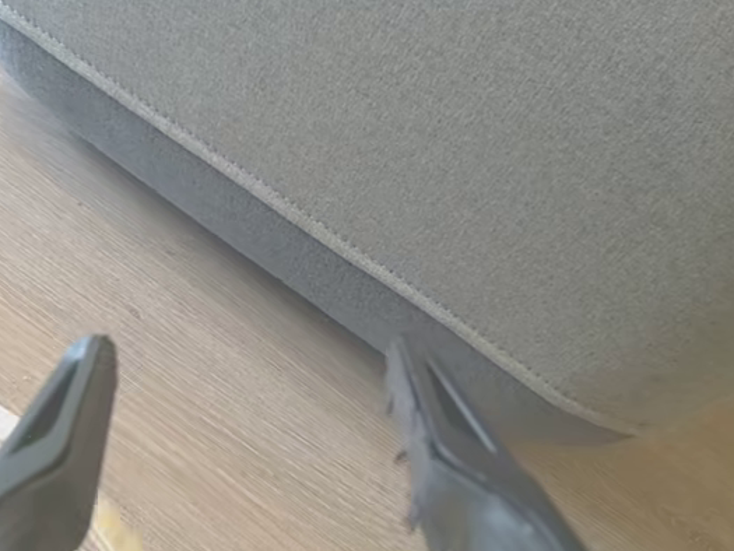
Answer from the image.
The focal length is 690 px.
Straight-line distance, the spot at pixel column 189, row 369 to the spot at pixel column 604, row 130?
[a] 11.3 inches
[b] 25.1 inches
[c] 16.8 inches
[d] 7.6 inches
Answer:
[a]
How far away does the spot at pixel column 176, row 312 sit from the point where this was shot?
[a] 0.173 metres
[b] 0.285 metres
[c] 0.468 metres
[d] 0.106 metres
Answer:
[c]
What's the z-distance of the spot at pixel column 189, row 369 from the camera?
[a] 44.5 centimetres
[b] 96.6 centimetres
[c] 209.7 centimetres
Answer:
[a]
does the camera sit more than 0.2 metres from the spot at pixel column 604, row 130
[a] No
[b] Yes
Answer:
[b]
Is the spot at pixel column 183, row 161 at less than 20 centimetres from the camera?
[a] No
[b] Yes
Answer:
[a]
